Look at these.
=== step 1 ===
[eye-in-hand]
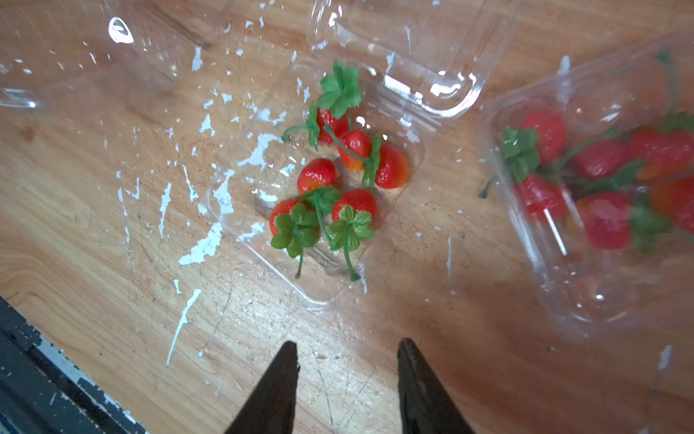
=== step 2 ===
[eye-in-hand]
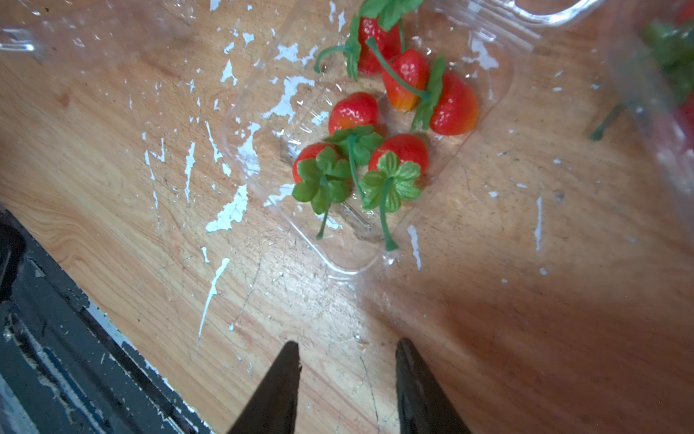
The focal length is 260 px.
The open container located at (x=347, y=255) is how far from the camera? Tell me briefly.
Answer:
Roughly 0.137 m from the viewpoint.
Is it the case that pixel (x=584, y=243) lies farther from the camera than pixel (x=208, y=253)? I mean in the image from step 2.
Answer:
no
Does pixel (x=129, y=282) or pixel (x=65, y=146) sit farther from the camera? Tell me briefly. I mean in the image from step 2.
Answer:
Pixel (x=65, y=146), by depth.
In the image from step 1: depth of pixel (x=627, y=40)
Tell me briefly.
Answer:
Roughly 0.149 m.
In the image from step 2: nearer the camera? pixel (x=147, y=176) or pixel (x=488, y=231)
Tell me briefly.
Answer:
Pixel (x=488, y=231), by the look of it.
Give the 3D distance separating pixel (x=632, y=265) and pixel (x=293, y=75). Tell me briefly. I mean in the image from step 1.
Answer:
About 0.229 m apart.
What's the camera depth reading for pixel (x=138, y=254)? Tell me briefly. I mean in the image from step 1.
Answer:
Pixel (x=138, y=254) sits about 0.196 m away.
